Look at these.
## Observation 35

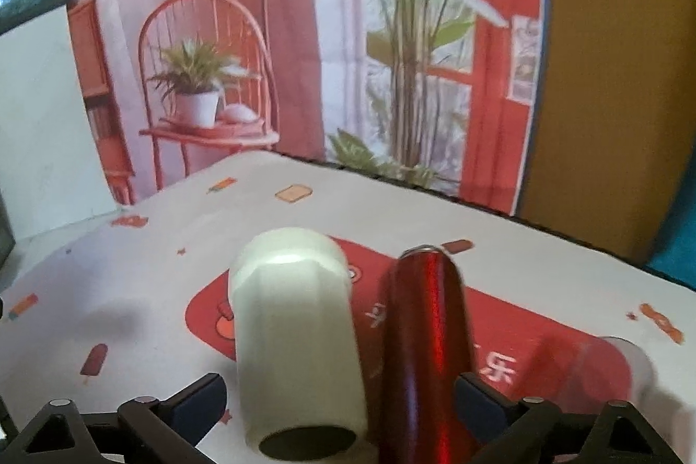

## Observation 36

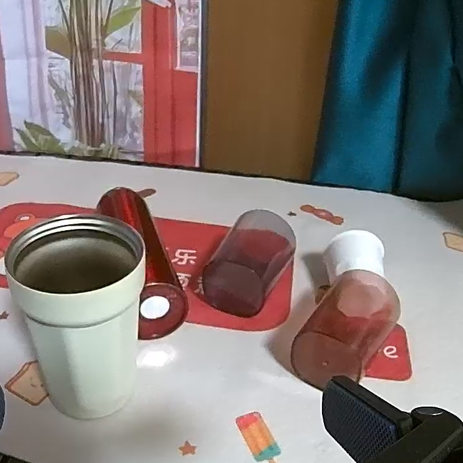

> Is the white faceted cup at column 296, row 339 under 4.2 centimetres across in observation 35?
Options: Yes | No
No
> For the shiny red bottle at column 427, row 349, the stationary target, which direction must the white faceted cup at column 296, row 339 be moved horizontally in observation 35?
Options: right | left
right
